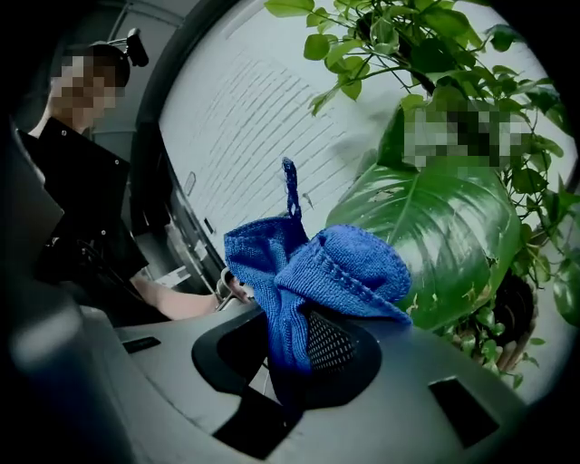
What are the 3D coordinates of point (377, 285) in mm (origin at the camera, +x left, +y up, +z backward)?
(-57, -35, -77)

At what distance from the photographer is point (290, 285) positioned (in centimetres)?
8.6

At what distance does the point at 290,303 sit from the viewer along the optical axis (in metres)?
0.086

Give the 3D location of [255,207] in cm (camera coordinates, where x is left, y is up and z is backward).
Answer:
(23.8, 16.3, -92.7)

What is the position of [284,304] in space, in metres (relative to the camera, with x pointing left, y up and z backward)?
(0.004, -0.051, -0.088)

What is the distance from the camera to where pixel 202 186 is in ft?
3.653

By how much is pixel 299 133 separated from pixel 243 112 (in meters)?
0.460

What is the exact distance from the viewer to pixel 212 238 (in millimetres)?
1284

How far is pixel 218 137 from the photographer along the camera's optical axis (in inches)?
34.47

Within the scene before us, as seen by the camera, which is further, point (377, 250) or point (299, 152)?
point (299, 152)

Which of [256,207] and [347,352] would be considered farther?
[256,207]

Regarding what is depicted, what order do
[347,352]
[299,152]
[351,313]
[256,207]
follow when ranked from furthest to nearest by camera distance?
1. [256,207]
2. [299,152]
3. [351,313]
4. [347,352]

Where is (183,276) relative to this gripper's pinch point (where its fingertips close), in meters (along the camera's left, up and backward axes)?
(2.382, -0.987, -2.471)

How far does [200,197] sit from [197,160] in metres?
0.344

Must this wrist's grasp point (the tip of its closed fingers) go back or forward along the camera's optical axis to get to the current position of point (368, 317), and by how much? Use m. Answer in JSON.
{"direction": "back", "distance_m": 0.038}

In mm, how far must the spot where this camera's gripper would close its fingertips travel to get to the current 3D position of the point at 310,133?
773

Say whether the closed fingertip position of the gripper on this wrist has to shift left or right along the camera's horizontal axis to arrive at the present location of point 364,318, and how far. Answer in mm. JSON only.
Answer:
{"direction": "right", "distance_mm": 52}

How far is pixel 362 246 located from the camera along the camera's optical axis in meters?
0.081

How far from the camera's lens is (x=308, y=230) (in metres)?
0.812

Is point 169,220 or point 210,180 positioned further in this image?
point 169,220

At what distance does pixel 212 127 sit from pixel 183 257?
279.6cm

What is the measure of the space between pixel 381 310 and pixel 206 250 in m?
1.589

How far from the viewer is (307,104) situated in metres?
0.577

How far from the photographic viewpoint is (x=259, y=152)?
0.781 meters

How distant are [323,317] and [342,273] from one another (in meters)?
0.030

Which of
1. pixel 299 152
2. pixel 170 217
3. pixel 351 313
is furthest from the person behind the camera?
pixel 170 217

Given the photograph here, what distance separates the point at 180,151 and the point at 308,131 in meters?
1.417
